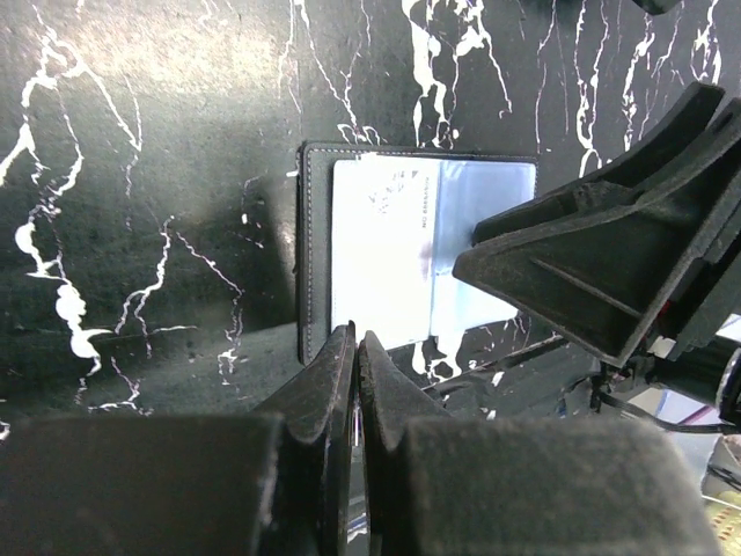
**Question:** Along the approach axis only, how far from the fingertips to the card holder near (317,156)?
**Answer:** About 84 millimeters.

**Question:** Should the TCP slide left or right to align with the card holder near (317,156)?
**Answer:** Left.

